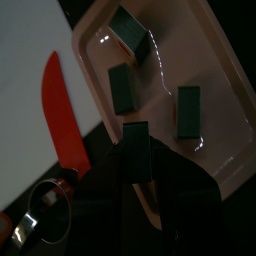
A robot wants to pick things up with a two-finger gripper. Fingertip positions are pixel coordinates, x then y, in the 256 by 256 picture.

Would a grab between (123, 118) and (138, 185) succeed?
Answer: No

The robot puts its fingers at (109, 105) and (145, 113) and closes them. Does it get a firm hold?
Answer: Yes

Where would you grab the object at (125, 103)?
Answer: [[108, 100], [145, 89]]

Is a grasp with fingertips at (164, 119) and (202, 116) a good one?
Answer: Yes

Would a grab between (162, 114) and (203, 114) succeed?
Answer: Yes

